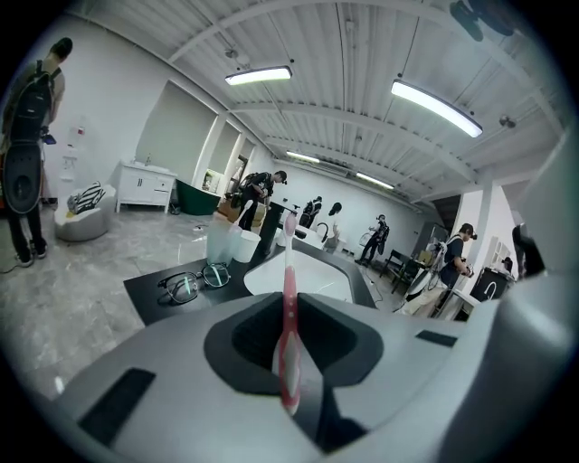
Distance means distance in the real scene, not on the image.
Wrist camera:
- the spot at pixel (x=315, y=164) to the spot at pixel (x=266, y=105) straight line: 260.2 cm
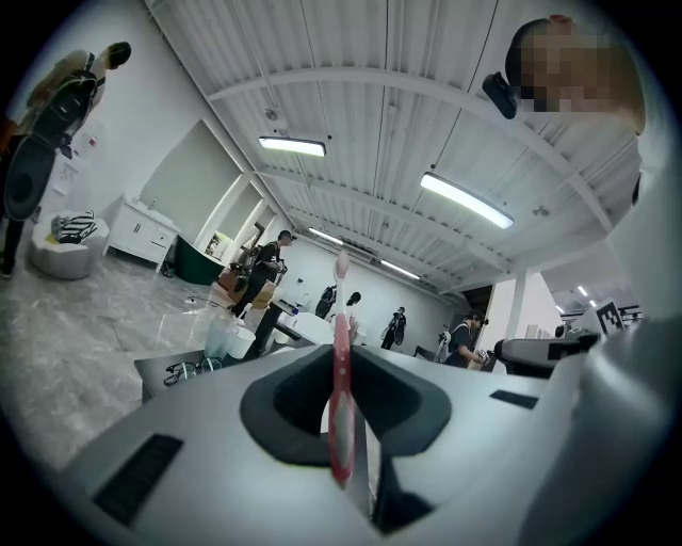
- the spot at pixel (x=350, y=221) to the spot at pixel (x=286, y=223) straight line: 248.1 cm
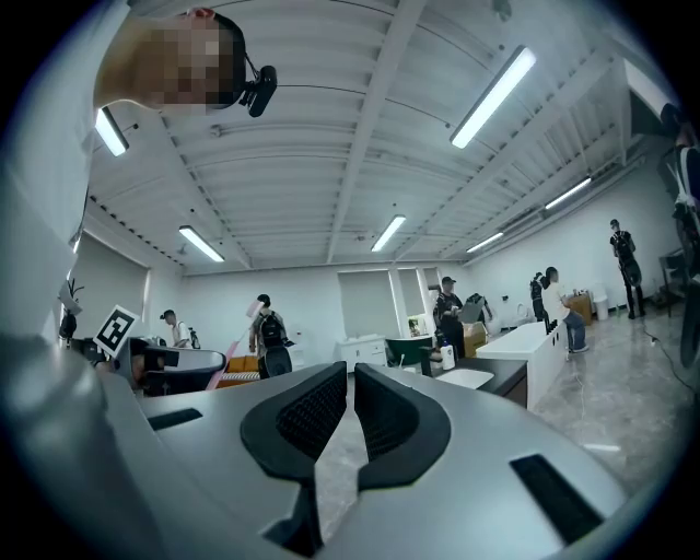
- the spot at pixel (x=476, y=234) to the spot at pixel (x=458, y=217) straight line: 117.0 cm
